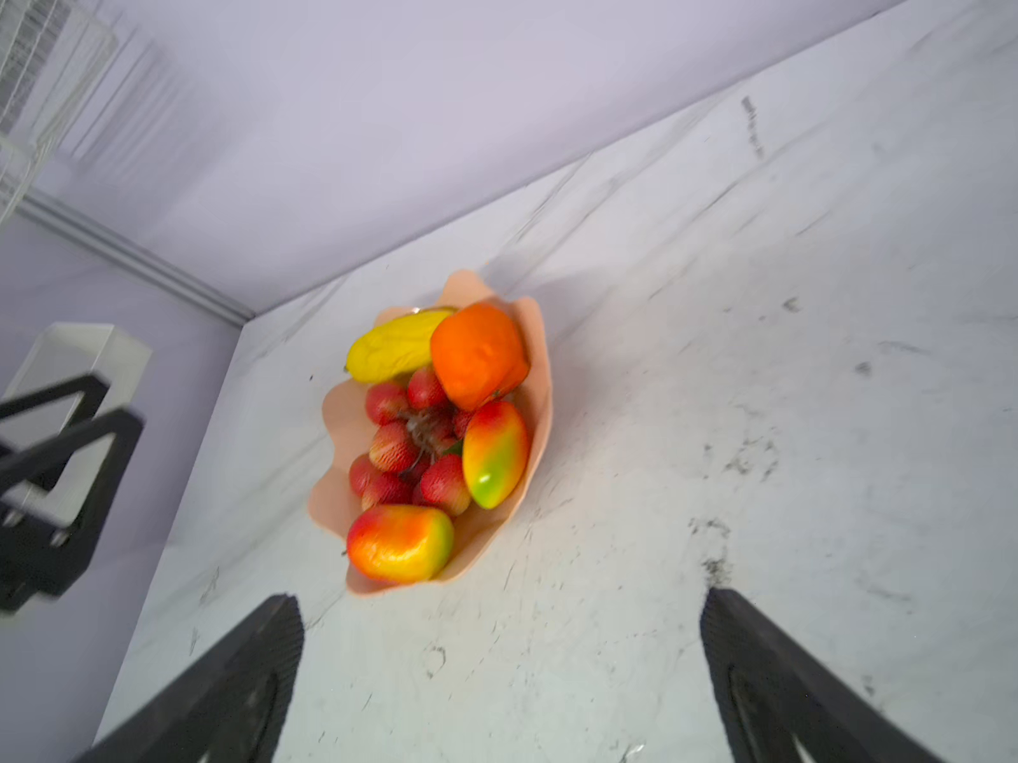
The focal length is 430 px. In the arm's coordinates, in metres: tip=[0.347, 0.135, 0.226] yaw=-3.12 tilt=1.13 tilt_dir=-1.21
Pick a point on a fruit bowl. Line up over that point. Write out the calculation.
Fruit bowl: at (332, 499)
Spot straight below the gripper: (705, 636)
Error right in the image ≈ -0.274 m
Error up in the image ≈ 0.104 m
Image right, in the arm's axes = (cos(yaw), sin(yaw)) = (cos(-3.12), sin(-3.12)) = (-1.000, -0.022)
Image up, in the arm's axes = (-sin(yaw), cos(yaw)) = (0.022, -1.000)
Move = error right × image right + error up × image up = -0.274 × (-1.000, -0.022) + 0.104 × (0.022, -1.000) = (0.276, -0.098) m
Target = tip + move = (0.347, 0.135) + (0.276, -0.098) = (0.623, 0.037) m
Length of the move = √(0.276² + (-0.098)²) = 0.293 m
Lined up before moving (within 0.02 m)? 0.293 ≥ 0.02, so no
